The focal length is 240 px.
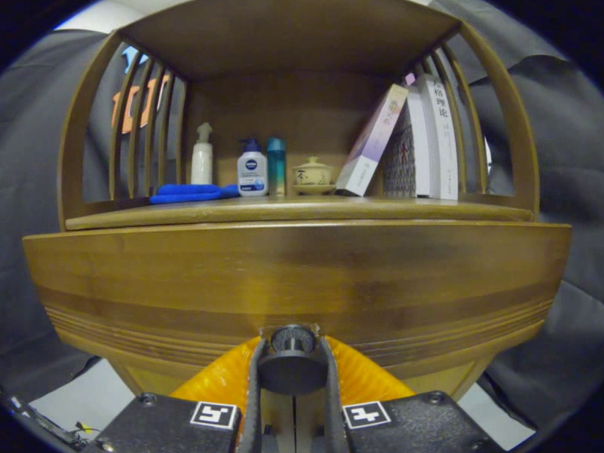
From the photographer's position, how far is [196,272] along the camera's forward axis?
0.129 metres

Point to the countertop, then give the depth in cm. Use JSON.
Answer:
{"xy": [297, 209], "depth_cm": 13.2}

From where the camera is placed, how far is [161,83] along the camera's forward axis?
334mm

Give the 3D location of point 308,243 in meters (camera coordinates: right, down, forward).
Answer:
(0.003, 0.010, 0.129)

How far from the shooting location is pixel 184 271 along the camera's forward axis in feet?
0.424

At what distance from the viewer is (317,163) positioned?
45.7 centimetres

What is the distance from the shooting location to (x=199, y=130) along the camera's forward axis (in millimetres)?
459

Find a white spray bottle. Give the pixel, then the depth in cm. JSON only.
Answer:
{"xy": [201, 155], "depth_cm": 45.1}

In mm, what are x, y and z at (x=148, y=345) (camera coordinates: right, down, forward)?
(-119, 102, 136)

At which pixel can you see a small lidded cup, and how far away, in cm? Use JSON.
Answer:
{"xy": [313, 175], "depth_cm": 43.4}

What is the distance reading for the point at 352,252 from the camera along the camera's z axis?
0.130 meters

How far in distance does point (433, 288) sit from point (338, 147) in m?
0.444

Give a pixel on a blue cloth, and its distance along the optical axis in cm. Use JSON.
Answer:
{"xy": [191, 193], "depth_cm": 37.1}

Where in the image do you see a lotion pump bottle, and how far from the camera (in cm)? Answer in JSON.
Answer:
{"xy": [252, 169], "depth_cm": 46.1}

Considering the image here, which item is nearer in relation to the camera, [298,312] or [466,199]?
[298,312]

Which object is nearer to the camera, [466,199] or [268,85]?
[466,199]

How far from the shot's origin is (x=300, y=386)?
0.286ft

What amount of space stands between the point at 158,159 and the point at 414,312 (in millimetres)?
491

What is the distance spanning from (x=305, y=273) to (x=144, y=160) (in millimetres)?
402

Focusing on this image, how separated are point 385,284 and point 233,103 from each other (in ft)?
1.800

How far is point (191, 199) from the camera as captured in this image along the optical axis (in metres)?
0.362
